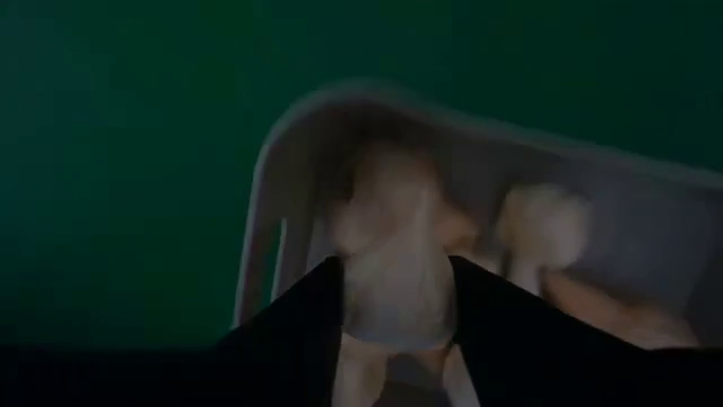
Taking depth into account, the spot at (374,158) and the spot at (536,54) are 10.3 cm apart.
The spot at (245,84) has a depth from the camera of 16.5 cm.
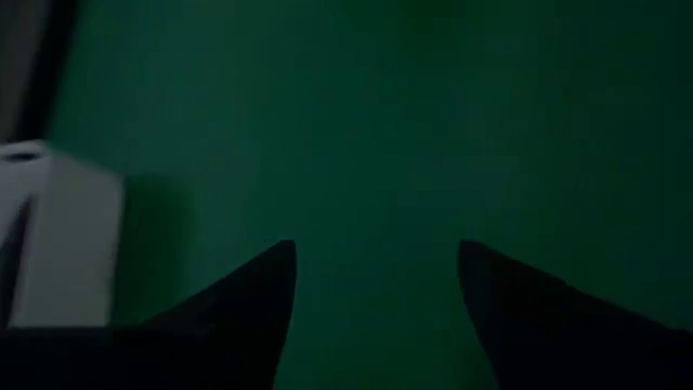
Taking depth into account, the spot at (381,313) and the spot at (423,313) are 3.2 cm apart.
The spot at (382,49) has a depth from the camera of 31.0 cm.
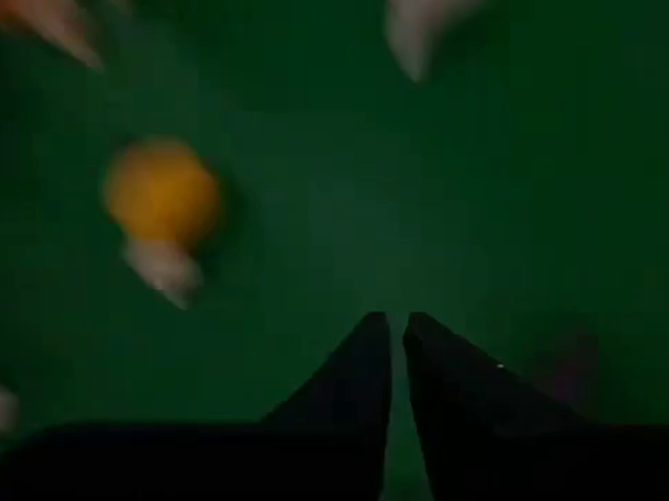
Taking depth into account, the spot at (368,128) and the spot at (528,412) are 21.8 cm apart.
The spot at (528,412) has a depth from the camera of 5.9 cm.
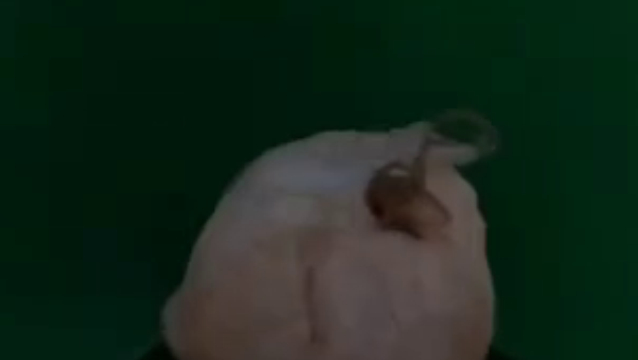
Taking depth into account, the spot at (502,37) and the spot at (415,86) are 1.4 cm apart.
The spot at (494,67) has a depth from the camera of 10.3 cm.
